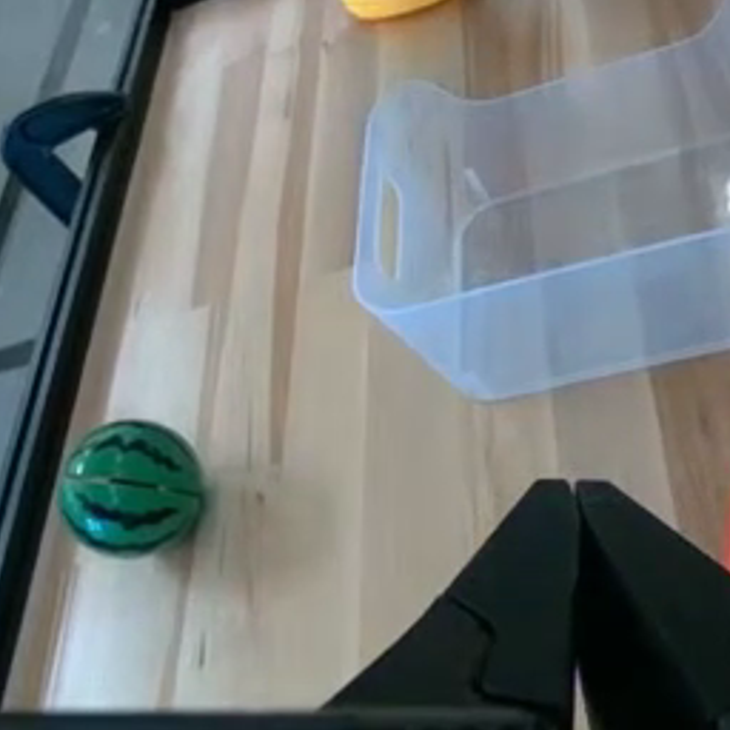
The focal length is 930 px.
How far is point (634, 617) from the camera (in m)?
0.076
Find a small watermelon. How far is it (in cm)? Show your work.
Pixel: (132, 486)
Edge pixels: (61, 489), (203, 489)
Size in the image = 203 − 61 = 142 px
Physical size ≈ 6.0 cm
Distance from the camera = focal length × physical size ÷ size in the image = 930 × 6.0 ÷ 142 = 39.3 cm
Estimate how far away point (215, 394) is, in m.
0.479
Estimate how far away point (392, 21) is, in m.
0.609
